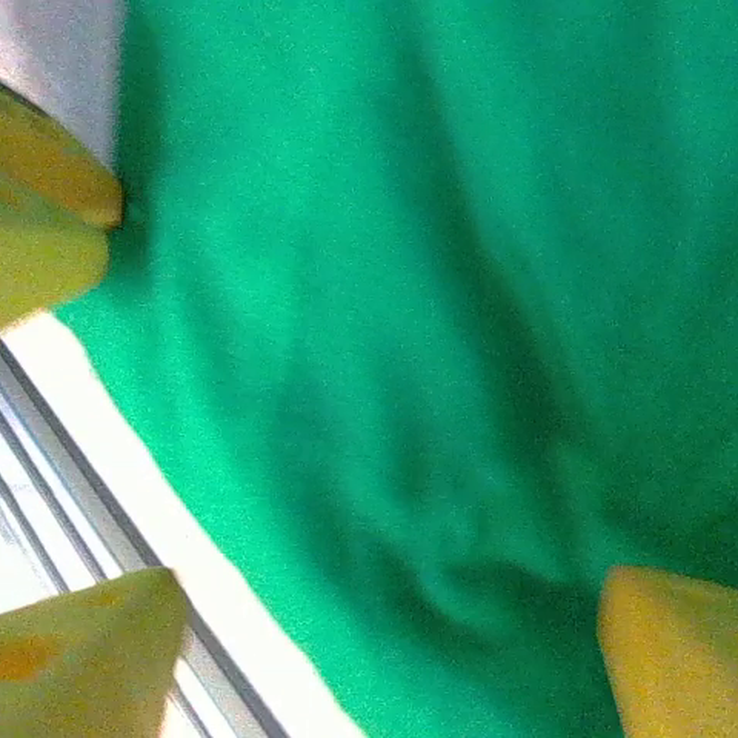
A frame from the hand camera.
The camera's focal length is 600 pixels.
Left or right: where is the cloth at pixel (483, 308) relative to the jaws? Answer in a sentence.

To line up with the cloth at pixel (483, 308), the gripper must shift right.

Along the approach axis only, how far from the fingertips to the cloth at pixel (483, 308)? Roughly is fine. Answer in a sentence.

For the fingertips to be even with the cloth at pixel (483, 308), the arm must advance 0.04 m.

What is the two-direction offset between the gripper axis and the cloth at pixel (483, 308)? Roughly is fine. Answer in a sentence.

Aligning the claw with the cloth at pixel (483, 308) in the gripper frame takes 0.02 m to the right and 0.03 m up.

